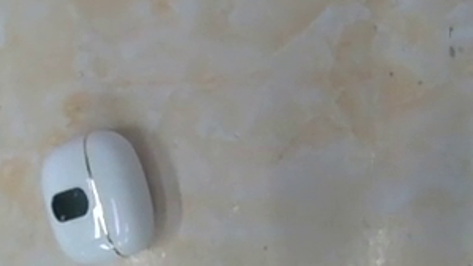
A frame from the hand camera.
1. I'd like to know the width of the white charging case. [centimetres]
about 4.4cm
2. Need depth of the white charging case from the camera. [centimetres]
about 27.5cm
